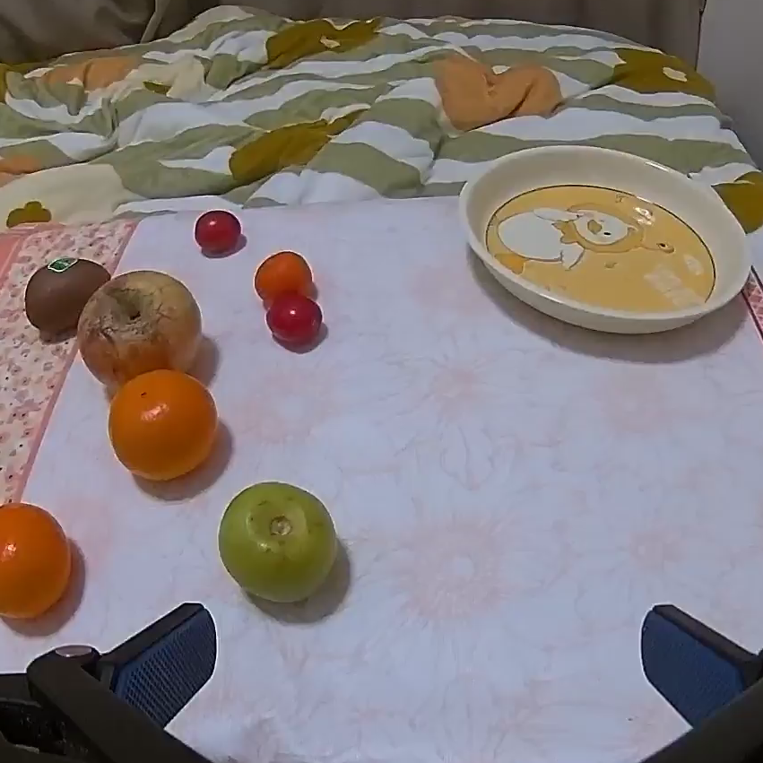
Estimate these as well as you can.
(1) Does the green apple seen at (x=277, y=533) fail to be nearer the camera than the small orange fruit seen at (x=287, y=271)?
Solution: no
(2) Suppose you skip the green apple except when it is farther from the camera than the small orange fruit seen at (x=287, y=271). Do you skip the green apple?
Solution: yes
